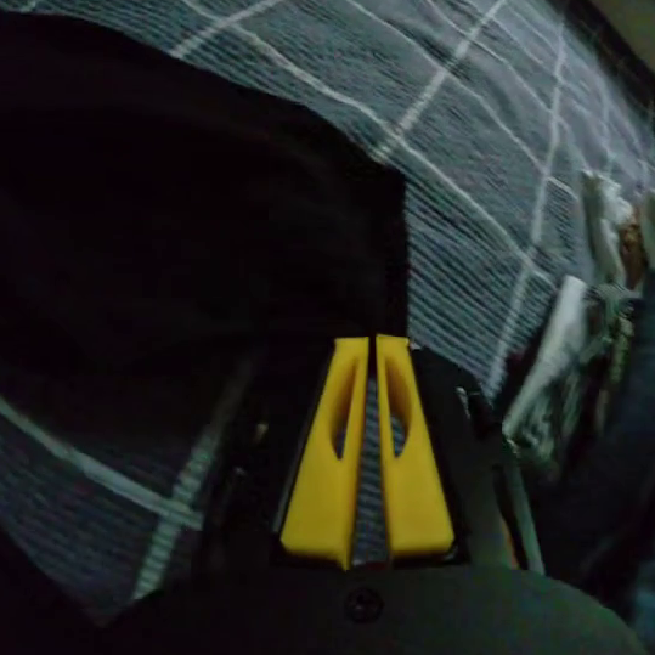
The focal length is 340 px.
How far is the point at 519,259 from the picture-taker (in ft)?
1.074

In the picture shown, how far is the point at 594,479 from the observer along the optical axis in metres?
0.138

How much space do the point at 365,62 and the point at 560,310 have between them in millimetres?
330

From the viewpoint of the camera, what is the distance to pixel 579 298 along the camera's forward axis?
30.0 centimetres

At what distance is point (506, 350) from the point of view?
11.76 inches

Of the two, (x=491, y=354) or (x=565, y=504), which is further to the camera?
(x=491, y=354)

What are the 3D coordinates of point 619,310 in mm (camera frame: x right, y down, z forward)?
(252, -18, 227)

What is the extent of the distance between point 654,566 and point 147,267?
12.42 inches

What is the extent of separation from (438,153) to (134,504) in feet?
1.253

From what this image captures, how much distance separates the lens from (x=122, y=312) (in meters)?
0.191

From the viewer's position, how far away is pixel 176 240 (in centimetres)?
20.6

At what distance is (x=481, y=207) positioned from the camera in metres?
0.316

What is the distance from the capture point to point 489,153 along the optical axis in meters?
0.339

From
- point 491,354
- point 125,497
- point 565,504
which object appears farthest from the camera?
point 491,354

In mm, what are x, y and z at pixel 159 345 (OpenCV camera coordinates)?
(-102, 10, 197)

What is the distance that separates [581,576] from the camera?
0.369 ft

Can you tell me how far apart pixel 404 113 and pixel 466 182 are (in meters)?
0.095

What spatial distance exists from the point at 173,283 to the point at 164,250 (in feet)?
0.072

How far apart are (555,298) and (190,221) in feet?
1.244

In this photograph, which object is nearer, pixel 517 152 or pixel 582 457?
pixel 582 457

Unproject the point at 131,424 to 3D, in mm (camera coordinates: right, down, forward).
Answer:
(-118, 55, 183)

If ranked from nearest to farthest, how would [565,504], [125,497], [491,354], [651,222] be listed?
[565,504]
[125,497]
[491,354]
[651,222]
